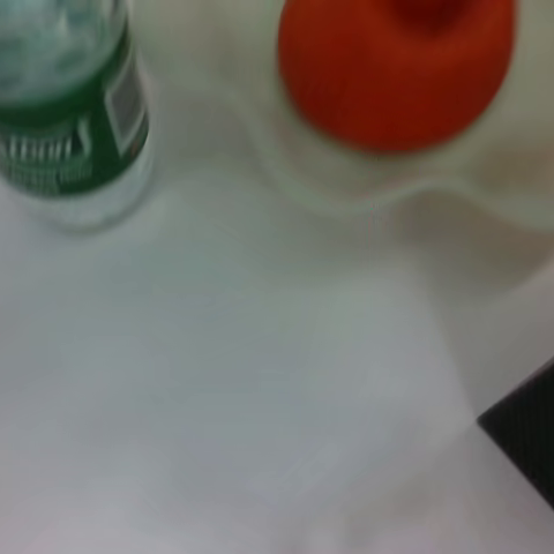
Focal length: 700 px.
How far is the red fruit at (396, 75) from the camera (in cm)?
25.5
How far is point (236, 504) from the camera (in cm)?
23.1
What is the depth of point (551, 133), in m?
0.274
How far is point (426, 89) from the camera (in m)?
0.243
